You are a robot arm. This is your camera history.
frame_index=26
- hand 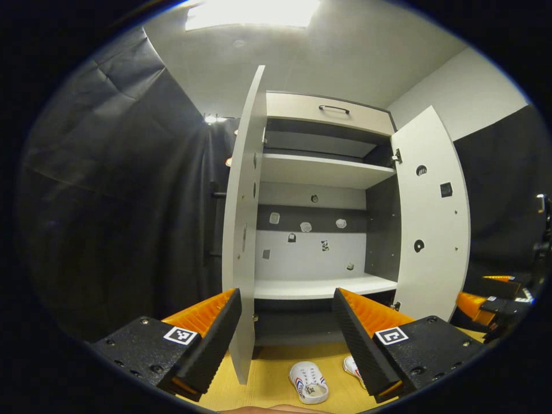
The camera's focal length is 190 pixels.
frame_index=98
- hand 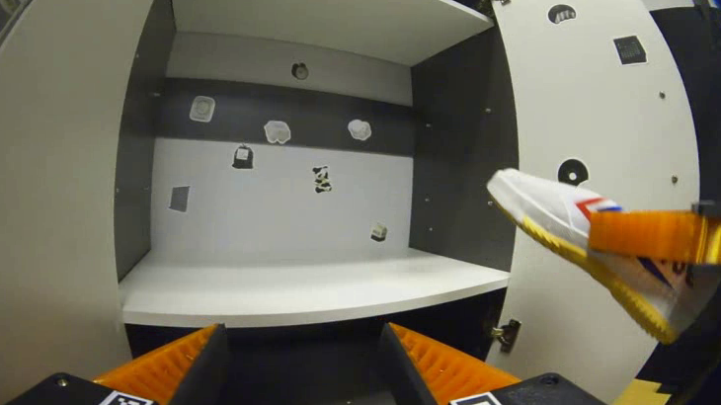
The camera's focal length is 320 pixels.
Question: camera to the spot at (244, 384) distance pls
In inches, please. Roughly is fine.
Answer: Around 13in.

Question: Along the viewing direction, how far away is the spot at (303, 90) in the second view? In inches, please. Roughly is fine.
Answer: Around 20in.

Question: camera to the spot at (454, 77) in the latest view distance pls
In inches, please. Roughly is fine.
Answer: Around 20in.

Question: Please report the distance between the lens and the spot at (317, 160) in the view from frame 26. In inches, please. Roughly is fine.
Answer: Around 21in.

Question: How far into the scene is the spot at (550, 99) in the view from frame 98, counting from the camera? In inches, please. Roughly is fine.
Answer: Around 13in.

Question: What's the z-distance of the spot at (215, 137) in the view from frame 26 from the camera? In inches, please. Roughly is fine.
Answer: Around 38in.

